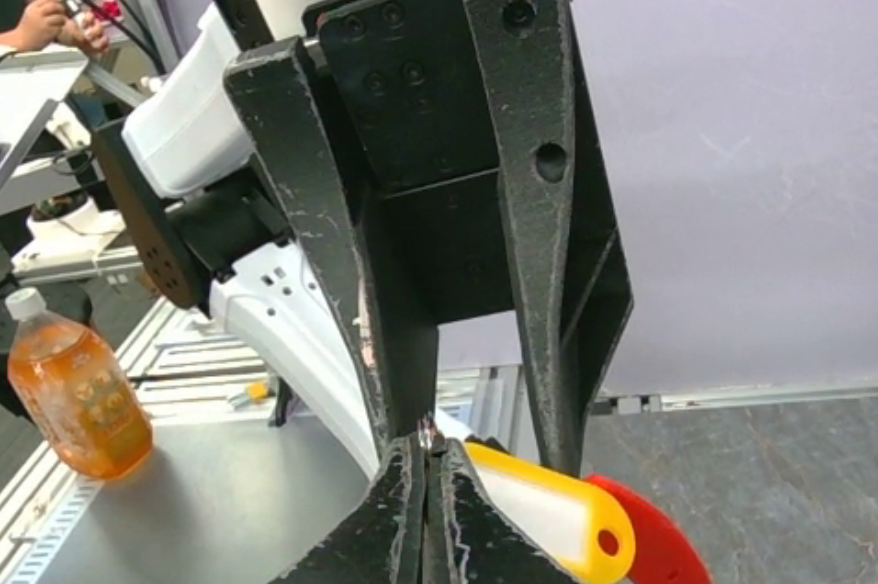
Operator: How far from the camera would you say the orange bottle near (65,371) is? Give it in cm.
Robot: 73.6
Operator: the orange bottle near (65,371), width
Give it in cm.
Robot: 9.4
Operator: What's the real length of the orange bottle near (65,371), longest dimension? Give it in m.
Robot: 0.200
